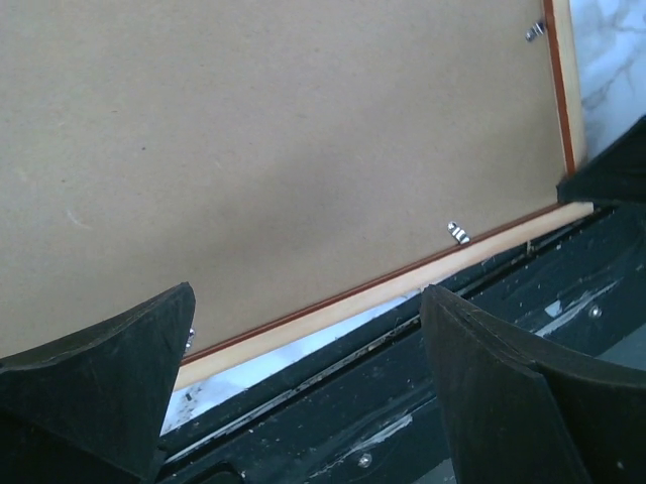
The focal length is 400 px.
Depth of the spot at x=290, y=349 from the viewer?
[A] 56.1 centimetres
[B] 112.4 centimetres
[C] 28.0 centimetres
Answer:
C
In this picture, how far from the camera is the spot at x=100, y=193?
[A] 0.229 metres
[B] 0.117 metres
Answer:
A
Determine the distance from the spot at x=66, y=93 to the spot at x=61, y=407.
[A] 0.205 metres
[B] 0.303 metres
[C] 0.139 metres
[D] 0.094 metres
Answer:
A
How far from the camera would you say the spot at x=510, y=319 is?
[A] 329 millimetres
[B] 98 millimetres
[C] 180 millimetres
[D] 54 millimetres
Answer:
A
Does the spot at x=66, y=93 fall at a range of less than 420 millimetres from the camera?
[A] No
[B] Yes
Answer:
B
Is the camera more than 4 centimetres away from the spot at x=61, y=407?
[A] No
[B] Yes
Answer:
B
